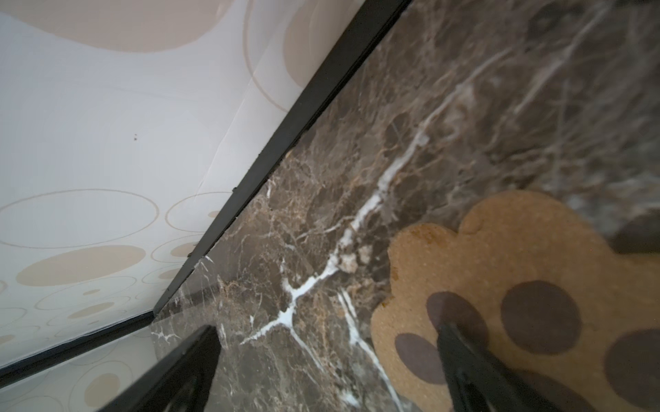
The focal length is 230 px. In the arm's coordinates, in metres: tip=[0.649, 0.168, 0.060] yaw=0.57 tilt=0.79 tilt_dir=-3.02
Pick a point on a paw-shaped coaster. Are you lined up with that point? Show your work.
Paw-shaped coaster: at (518, 285)
Spot straight below the gripper: (378, 295)
Offset right in the picture ~ 0.057 m
Offset up in the picture ~ 0.025 m
Picture right, in the arm's axes = (cos(yaw), sin(yaw)) = (cos(0.57), sin(0.57)) = (0.842, 0.540)
Picture up, in the arm's axes = (-sin(yaw), cos(yaw)) = (-0.540, 0.842)
Move = offset right * picture right + offset up * picture up = 0.057 * (0.842, 0.540) + 0.025 * (-0.540, 0.842) = (0.034, 0.052) m
Target = tip + move = (0.649, 0.168) + (0.034, 0.052) = (0.683, 0.220) m
Distance to move = sqrt(0.034**2 + 0.052**2) = 0.062 m
Lined up (within 0.02 m)? 0.062 >= 0.02, so no
